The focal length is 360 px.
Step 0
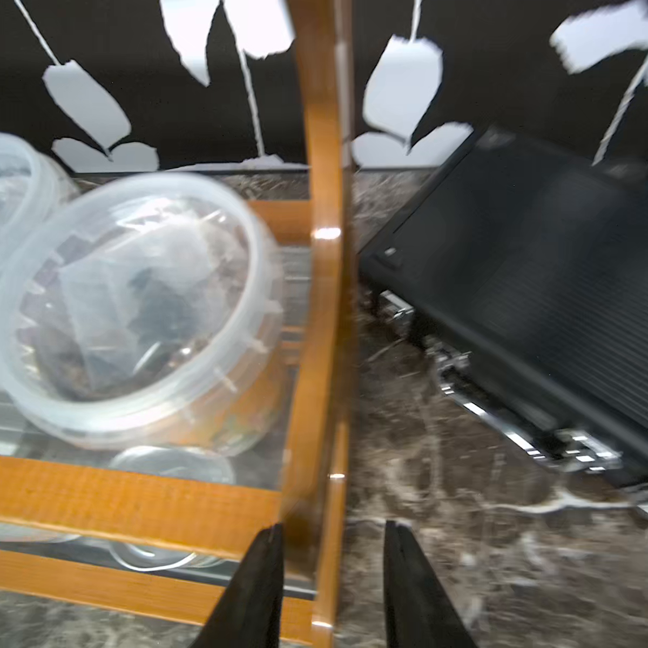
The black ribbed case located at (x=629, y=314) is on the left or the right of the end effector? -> right
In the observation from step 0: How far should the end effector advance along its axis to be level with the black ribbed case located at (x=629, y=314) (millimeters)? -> 161 mm
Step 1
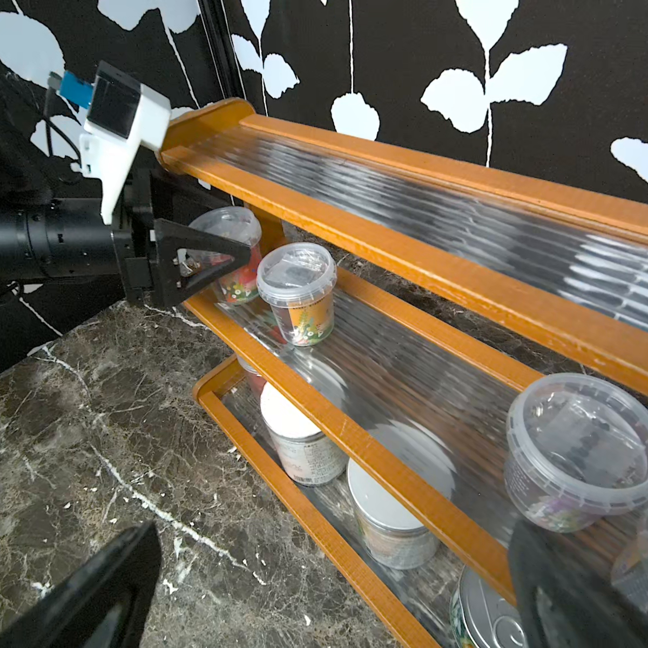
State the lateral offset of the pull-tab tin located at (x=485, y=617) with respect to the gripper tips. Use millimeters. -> 108 mm to the right
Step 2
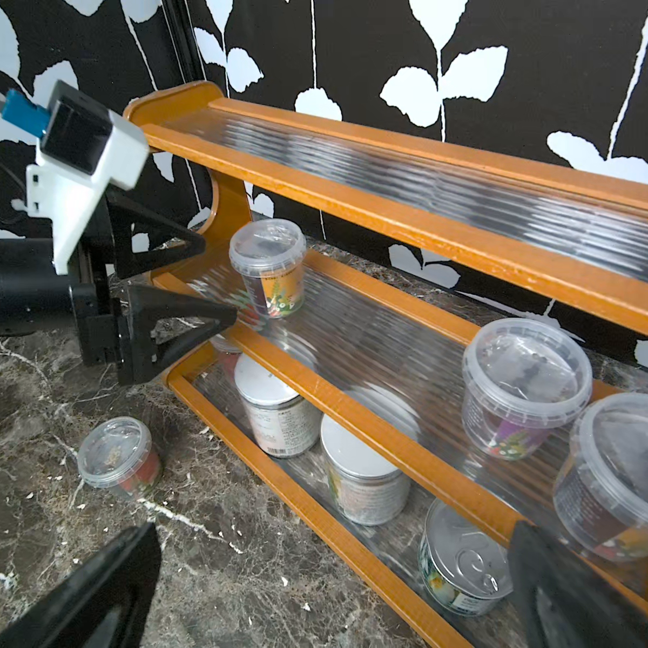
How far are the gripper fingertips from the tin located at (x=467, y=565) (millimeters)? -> 235 mm
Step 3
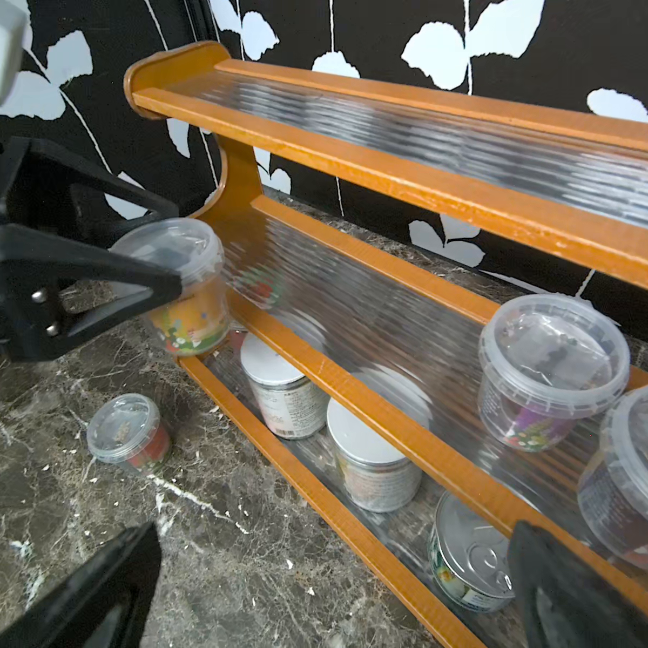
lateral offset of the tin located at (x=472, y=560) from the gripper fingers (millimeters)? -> 99 mm to the right
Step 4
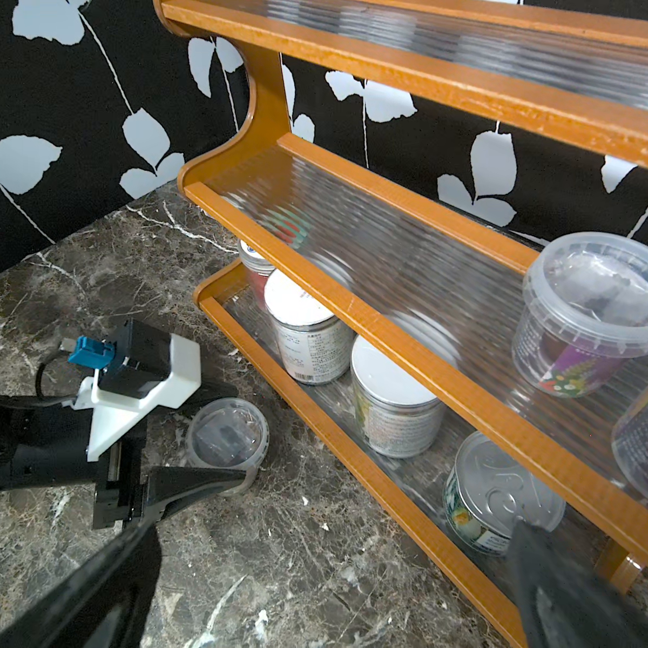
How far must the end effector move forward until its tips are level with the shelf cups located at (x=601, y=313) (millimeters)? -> 101 mm
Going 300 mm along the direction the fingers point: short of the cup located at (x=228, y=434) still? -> no
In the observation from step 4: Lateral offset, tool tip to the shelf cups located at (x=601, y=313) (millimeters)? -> 132 mm to the right
